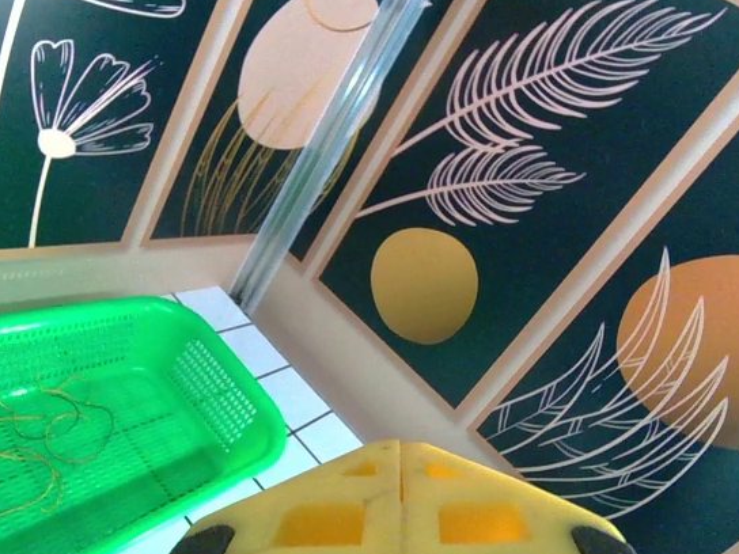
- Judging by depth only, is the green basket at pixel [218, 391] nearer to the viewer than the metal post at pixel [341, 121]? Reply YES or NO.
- YES
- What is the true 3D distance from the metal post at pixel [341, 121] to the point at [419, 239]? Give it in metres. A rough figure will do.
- 0.22 metres
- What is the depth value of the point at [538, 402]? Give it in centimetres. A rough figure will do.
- 73 centimetres
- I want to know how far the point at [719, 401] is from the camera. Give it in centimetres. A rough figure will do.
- 62 centimetres
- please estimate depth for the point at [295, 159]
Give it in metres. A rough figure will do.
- 0.85 metres
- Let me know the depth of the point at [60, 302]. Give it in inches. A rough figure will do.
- 27 inches
